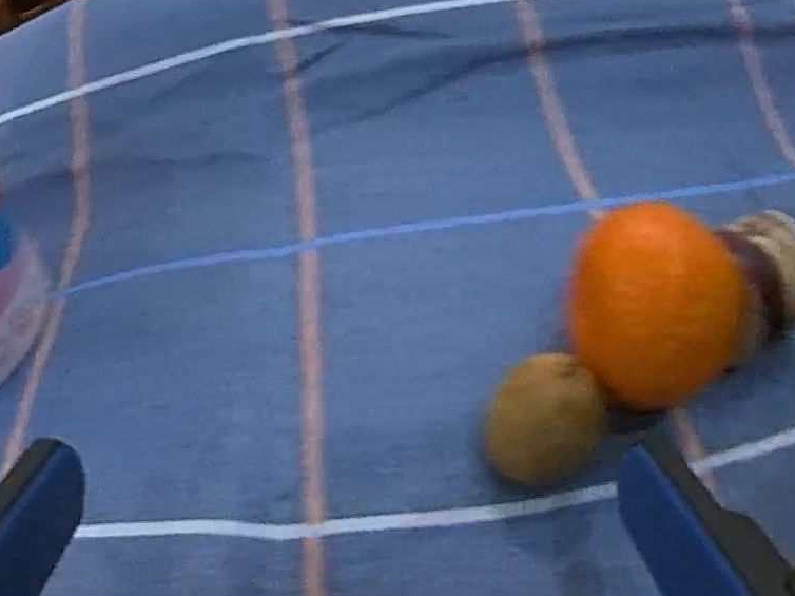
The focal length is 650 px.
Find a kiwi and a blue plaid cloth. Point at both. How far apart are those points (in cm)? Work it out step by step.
Kiwi: pixel (545, 423), depth: about 12.4 cm
Blue plaid cloth: pixel (305, 180), depth: about 21.8 cm
Offset in the image plane: about 8.1 cm
Depth offset = 21.8 - 12.4 = 9.4 cm
Distance = sqrt(offset in the image plane^2 + depth offset^2) = sqrt(8.1^2 + 9.4^2) = 12.4 cm
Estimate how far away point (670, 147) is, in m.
0.204
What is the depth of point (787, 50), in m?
0.208
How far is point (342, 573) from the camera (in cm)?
12.6
